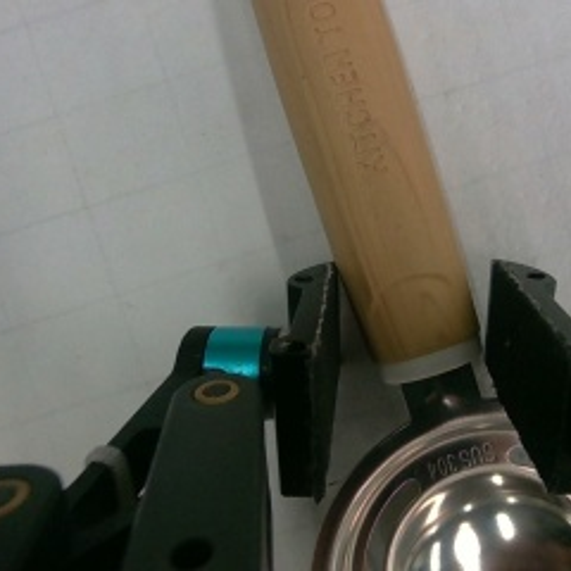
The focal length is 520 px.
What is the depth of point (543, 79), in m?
0.109
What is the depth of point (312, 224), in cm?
11.0
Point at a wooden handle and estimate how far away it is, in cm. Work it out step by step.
Location: (329, 36)
Edge pixels: (315, 196), (431, 160)
Apparent size = √((431 − 315)² + (196 − 160)²) = 121 px
True size ≈ 2.0 cm
Distance = focal length × true size ÷ apparent size = 520 × 2.0 ÷ 121 = 8.6 cm
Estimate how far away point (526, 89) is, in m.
0.109
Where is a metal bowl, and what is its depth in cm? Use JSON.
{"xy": [443, 505], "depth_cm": 9.1}
